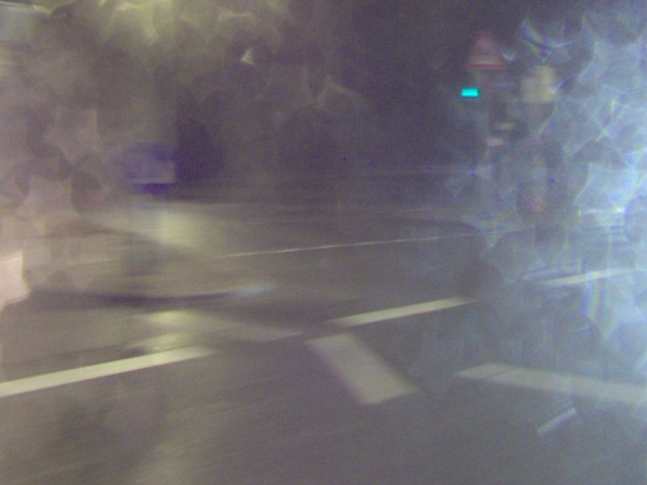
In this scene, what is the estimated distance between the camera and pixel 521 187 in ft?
90.4

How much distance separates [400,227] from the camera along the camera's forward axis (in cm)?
1421

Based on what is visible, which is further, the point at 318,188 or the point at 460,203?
the point at 318,188

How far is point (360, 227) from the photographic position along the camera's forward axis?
14568 millimetres

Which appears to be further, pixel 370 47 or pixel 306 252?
pixel 370 47

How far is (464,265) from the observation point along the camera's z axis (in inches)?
373

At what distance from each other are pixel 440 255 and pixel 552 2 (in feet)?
83.6

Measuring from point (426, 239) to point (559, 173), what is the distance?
16.6m

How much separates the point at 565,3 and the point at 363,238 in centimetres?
2682

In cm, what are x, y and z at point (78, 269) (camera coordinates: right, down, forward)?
(-263, 29, 851)

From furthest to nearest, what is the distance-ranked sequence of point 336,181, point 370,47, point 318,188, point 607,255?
point 370,47, point 336,181, point 318,188, point 607,255

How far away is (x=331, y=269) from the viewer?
9.06m

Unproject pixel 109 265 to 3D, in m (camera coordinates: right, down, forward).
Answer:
(-2.28, 0.24, 8.47)

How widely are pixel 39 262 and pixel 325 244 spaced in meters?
3.88

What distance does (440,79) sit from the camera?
109ft

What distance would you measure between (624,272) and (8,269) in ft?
22.2

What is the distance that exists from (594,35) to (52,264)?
30.5 meters

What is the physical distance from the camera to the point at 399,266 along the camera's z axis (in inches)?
367

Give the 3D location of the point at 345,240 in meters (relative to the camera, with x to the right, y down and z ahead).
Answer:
(0.31, -0.05, 12.26)

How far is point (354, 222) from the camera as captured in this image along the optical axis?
15.0 m

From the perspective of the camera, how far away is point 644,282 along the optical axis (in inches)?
343

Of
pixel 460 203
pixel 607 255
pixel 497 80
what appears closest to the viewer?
pixel 607 255

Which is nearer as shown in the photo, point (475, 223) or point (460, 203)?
point (475, 223)
